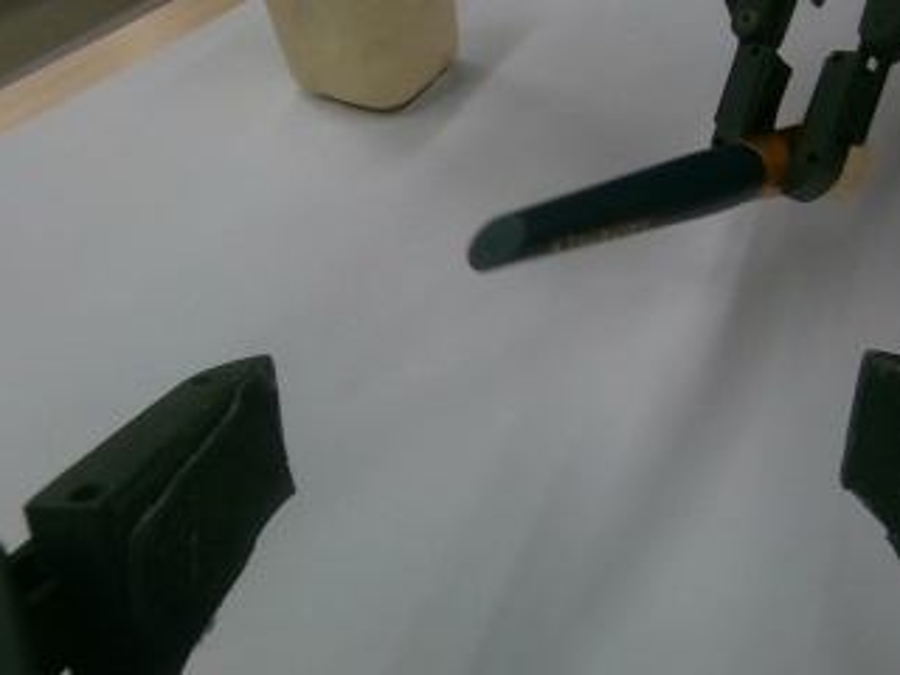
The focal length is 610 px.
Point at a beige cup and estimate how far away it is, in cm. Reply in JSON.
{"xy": [369, 49], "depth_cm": 30.7}
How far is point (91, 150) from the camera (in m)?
0.33
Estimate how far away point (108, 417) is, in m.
0.22
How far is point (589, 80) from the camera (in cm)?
35.6
